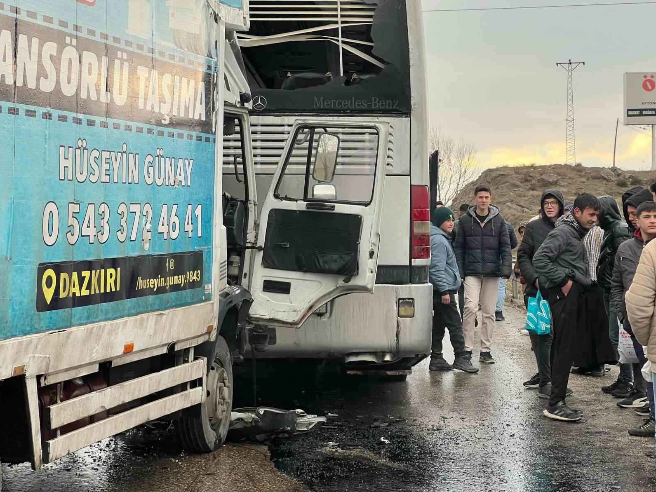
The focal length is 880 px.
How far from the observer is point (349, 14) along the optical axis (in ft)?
24.2

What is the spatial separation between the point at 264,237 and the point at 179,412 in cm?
154

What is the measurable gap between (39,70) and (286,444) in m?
3.40

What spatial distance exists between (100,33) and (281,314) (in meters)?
2.83

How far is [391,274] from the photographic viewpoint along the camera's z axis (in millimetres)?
7195

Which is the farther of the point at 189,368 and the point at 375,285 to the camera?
the point at 375,285

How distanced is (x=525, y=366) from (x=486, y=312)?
0.76m

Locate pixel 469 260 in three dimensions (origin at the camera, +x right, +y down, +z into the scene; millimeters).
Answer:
(1644, 166, 10250)

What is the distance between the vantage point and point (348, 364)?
759 cm

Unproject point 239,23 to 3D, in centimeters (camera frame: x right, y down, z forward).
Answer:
(-62, -156, 614)

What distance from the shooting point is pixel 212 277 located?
5664 mm

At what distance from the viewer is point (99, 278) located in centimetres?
441

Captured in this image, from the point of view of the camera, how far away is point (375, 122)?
277 inches

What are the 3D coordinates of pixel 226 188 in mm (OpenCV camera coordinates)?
(-810, -463, 7020)

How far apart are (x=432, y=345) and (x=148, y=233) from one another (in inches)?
227

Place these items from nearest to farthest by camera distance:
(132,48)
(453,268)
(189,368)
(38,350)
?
(38,350) < (132,48) < (189,368) < (453,268)

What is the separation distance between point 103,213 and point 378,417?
360 cm

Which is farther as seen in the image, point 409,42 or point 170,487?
point 409,42

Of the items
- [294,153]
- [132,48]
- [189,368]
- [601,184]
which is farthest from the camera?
[601,184]

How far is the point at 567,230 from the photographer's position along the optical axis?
741 centimetres

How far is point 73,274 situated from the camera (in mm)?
4188

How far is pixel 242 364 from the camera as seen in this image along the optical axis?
8.46 metres

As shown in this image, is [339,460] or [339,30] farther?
[339,30]
